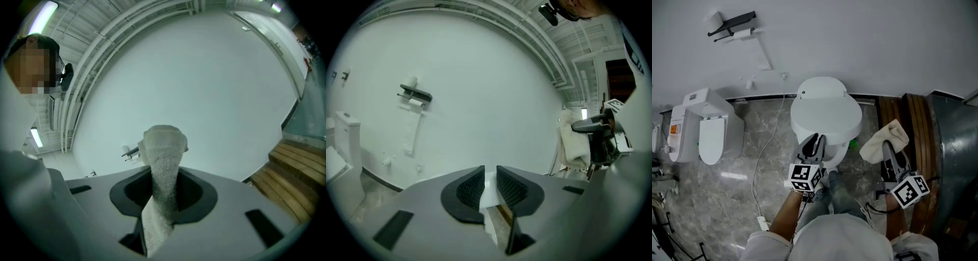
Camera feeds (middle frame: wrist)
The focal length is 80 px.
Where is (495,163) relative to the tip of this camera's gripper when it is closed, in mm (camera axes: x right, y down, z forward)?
(60, 330, 710)

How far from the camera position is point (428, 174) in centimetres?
53.6

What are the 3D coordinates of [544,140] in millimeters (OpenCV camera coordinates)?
(1002, 195, 1234)

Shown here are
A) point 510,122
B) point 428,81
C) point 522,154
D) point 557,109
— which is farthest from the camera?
point 557,109

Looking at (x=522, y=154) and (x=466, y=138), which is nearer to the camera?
(x=466, y=138)

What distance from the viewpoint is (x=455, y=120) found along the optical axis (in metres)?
0.62

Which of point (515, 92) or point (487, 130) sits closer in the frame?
point (487, 130)

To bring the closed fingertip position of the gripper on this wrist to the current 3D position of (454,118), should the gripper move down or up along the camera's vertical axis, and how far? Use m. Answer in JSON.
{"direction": "up", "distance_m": 0.156}

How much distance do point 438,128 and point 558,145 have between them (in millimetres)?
2531

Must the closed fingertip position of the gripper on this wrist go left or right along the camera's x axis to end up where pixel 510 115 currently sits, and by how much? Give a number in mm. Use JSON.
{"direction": "right", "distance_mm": 233}

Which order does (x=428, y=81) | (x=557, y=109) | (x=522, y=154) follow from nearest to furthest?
(x=428, y=81) < (x=522, y=154) < (x=557, y=109)

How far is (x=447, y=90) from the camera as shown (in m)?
0.57

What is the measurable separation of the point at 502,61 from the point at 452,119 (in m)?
0.93

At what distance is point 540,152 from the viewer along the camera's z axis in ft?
4.00

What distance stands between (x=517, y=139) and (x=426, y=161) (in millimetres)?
1008

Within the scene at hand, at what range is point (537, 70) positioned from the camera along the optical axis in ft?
3.63

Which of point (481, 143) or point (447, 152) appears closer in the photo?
point (447, 152)

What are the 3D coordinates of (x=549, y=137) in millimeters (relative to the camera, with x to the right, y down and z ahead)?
(1231, 154, 1335)

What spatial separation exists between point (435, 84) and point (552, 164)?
8.770ft

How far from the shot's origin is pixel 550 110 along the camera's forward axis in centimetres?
131.3

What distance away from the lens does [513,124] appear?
891 millimetres

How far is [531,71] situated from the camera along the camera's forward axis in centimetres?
101.6

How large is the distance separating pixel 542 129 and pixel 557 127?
80.5cm

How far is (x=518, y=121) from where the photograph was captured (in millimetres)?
926

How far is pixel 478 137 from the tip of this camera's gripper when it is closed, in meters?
0.62

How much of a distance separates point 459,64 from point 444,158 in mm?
905

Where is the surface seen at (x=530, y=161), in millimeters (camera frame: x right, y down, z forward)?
(668, 519, 1104)
